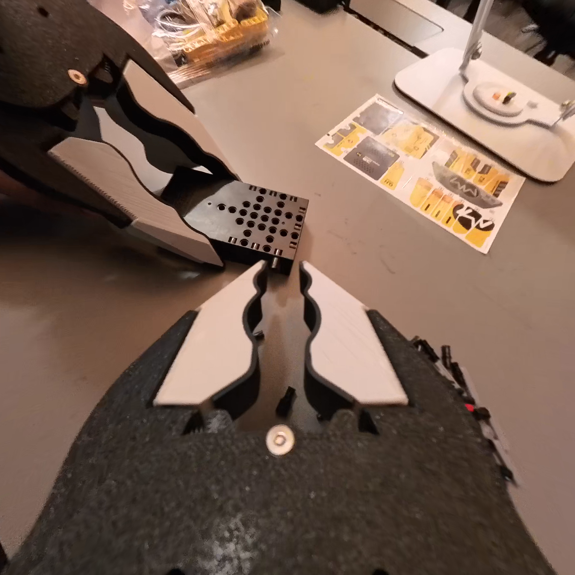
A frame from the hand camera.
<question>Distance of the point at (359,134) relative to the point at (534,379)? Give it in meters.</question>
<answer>Roughly 0.267 m.</answer>
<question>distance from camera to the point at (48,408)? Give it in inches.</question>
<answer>Roughly 5.4 in.</answer>
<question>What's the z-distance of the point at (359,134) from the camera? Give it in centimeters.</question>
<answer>Roughly 26.2 cm.</answer>
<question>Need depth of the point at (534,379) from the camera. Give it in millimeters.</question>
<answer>Roughly 174 mm.</answer>
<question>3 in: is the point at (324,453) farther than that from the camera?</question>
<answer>No.</answer>
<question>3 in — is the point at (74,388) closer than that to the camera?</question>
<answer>No.</answer>
